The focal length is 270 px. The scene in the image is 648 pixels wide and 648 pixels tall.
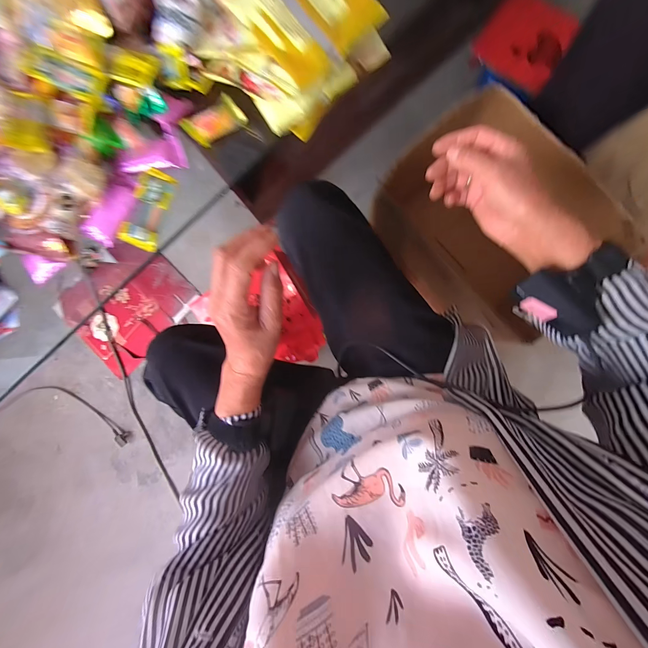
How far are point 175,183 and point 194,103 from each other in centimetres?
10.1

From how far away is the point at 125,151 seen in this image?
33.8cm

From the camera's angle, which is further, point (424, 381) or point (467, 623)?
point (424, 381)

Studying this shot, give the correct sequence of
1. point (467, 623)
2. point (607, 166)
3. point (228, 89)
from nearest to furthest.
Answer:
1. point (467, 623)
2. point (228, 89)
3. point (607, 166)

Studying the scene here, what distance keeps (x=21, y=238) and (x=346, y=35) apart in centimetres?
45.6

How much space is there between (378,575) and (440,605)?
0.146 feet

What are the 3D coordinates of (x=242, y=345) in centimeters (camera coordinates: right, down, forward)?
(-7.7, 2.0, 26.0)

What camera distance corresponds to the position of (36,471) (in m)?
0.949

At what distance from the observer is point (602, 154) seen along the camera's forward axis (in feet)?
1.434

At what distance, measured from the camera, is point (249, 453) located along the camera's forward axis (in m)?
0.293

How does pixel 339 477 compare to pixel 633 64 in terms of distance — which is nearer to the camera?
pixel 339 477

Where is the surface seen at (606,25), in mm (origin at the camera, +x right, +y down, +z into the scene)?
(374, -396, 364)

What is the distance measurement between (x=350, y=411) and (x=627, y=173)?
55.8 cm

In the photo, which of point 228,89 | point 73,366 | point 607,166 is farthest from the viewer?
point 73,366

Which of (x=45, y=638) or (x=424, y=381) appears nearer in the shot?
(x=424, y=381)

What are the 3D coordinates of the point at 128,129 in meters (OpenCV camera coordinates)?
(-0.238, -0.237, 0.334)

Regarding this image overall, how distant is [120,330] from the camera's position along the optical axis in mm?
878

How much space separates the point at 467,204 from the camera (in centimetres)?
33.3

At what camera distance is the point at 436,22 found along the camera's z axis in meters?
0.654

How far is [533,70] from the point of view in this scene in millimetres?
604

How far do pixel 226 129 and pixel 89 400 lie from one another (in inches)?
40.30

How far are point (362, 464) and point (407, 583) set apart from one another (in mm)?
77

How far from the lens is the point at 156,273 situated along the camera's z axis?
0.864 meters
